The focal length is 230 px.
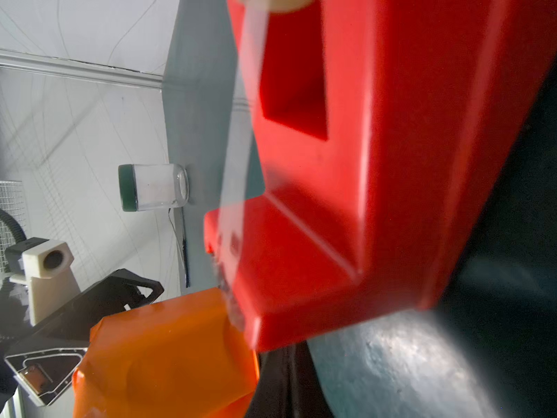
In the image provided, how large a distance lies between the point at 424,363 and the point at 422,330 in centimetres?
1.2

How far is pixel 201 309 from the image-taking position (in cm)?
23.2

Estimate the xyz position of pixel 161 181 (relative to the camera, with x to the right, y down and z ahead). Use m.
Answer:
(-0.223, -0.049, 0.448)

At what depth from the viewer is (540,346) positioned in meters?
0.065

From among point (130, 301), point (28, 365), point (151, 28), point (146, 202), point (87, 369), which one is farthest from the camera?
point (151, 28)

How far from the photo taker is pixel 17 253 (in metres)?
0.257

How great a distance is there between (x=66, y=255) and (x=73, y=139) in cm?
53.1

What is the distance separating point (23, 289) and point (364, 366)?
356 millimetres

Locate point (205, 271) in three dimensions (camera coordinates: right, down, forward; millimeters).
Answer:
(-121, 97, 396)

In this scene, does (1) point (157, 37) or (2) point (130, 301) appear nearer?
(2) point (130, 301)

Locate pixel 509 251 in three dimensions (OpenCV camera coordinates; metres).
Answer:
(0.068, 0.012, 0.069)

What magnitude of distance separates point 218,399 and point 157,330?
0.078 m

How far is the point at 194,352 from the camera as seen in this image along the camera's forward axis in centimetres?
20.8

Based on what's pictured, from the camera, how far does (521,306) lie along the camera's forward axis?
0.222ft

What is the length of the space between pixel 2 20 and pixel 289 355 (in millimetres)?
795

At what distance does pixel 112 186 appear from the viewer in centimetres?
69.4

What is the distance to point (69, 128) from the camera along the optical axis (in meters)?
0.637

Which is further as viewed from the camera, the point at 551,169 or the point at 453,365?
the point at 453,365

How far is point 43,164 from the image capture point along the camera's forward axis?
2.020 ft

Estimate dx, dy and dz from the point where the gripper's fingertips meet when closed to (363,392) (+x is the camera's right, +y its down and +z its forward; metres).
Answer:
(0.042, 0.039, 0.025)

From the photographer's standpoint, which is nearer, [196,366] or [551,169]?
[551,169]

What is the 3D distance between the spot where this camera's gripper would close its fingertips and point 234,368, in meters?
0.158

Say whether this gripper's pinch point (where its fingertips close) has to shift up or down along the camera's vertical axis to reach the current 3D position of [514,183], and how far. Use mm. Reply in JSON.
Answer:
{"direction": "up", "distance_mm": 56}

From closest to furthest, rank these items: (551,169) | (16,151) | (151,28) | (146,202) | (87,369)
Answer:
(551,169), (87,369), (146,202), (151,28), (16,151)

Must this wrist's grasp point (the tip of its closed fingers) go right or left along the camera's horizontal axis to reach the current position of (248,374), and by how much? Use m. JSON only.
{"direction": "left", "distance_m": 0.029}

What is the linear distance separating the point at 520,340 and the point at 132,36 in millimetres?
755

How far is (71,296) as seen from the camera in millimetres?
288
